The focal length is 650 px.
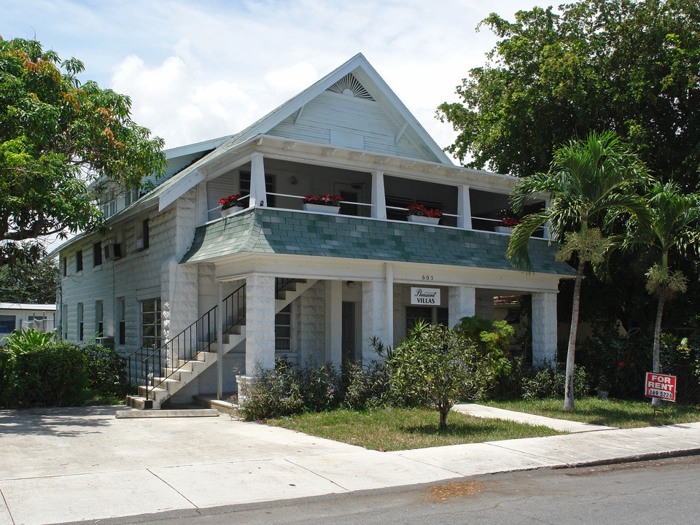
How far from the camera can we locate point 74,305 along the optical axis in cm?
2587

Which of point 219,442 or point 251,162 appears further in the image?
point 251,162

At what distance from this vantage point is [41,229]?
15818 millimetres

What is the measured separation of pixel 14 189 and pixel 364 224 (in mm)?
7446

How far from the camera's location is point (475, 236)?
17.3 metres

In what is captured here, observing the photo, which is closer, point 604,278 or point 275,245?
point 275,245

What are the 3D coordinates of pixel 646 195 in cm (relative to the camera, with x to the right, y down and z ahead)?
(705, -160, 1554)

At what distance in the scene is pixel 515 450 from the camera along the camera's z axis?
10100 mm

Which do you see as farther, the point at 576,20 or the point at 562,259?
the point at 576,20

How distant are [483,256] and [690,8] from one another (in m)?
9.86

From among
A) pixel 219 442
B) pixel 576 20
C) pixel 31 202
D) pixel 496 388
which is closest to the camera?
pixel 219 442

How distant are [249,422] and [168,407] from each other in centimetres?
341

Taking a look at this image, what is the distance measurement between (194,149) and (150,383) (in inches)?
298

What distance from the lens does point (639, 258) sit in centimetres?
1697

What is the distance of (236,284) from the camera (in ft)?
56.4

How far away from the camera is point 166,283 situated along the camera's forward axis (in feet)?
52.8

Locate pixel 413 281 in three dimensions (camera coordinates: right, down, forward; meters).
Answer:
(1.57, 0.47, 16.07)

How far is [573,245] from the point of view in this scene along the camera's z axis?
13396 millimetres

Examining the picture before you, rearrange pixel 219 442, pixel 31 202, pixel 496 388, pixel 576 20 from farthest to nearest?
pixel 576 20
pixel 496 388
pixel 31 202
pixel 219 442

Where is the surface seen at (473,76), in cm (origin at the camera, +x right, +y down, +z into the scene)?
(472, -708, 2497)

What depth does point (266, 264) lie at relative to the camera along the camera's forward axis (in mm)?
13788

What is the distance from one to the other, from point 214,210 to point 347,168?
348cm

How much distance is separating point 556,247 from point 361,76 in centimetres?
739
